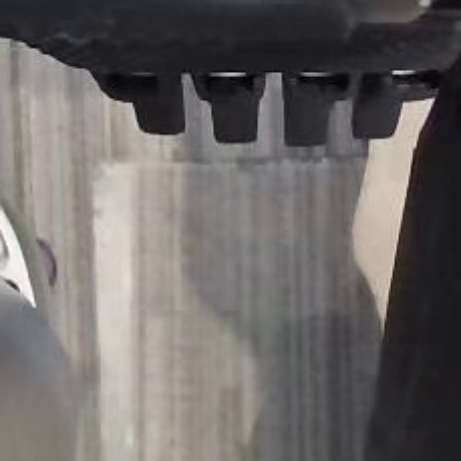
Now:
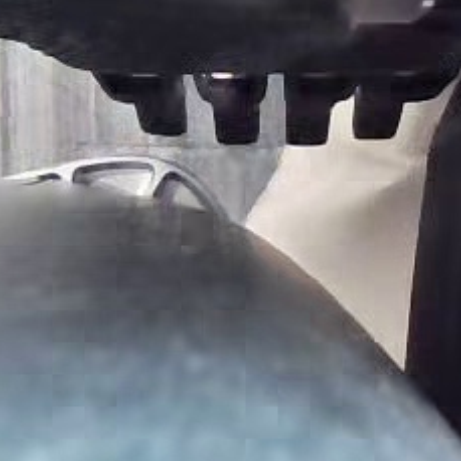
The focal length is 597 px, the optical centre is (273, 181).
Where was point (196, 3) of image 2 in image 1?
on the gripper
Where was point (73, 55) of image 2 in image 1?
on the gripper
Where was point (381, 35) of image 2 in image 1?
on the gripper
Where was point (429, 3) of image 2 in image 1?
on the gripper
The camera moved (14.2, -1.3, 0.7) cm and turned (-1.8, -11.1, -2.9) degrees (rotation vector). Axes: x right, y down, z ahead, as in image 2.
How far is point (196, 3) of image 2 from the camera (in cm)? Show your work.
Match in image 1: it moves with the camera, so can't triangulate
Depth: about 6.0 cm
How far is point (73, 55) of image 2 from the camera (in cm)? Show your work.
Match in image 1: it moves with the camera, so can't triangulate
Depth: about 8.5 cm
